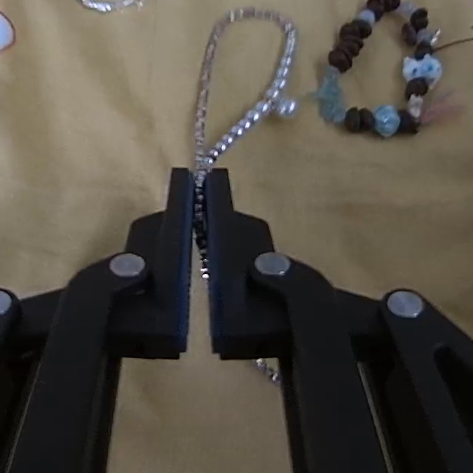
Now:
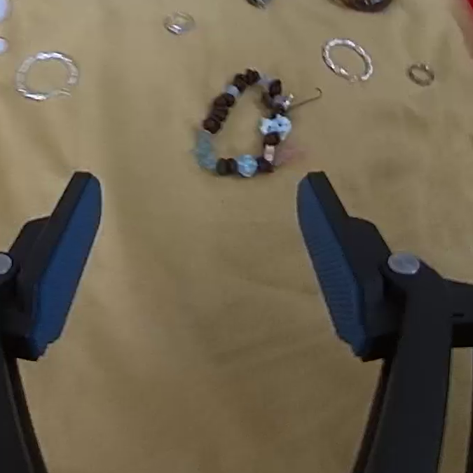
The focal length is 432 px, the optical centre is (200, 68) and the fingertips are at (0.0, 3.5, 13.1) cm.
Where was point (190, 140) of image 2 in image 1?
[312, 79]
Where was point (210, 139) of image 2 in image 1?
[338, 80]
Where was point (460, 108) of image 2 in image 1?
out of view
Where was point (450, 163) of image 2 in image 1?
out of view
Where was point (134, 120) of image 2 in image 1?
[232, 44]
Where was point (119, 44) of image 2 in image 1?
out of view
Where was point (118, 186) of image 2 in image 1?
[212, 138]
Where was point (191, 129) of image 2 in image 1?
[313, 63]
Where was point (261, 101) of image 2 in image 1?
[400, 36]
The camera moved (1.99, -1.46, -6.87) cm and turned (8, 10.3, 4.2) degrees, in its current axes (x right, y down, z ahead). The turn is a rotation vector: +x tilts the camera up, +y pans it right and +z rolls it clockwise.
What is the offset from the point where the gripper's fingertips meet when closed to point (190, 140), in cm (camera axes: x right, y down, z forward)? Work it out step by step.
In image 1: (312, 79)
Lens distortion: small
Without the rotation = (312, 79) rotated by (-8, -10.3, -4.2) degrees = (235, 134)
Disparity in x = 235 - 190 = 45 px
Pixels from centre = 235 - 200 = 35 px
Depth = (focal length * move right - pixels from centre * move ahead) / disparity = (432 * 1.99 - 35 * (-6.87)) / 45 = (859.68 - (-240.45)) / 45 = 1100.13 / 45 = 24.4 cm
Right of the camera = (x - centre x) * depth / focal length = (190 - 200) * 24.4 / 432 = -0.6 cm
Down from the camera = (y - centre y) * depth / focal length = (140 - 68) * 24.4 / 432 = 4.1 cm
From the fingertips = (right, down, depth) - fingertips = (-0.6, 4.1, 24.4) - (0.0, 3.5, 13.1) = (-0.6, 0.6, 11.3) cm
Between the fingers? no
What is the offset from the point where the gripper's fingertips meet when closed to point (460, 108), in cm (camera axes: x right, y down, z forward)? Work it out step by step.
In image 1: out of view, so can't triangulate
Estimated depth ~ 27.0 cm
Right of the camera ~ 18.8 cm
Down from the camera ~ 2.9 cm
From the fingertips = (right, down, depth) - fingertips = (18.8, 2.9, 27.0) - (0.0, 3.5, 13.1) = (18.8, -0.6, 13.9) cm
Between the fingers? no
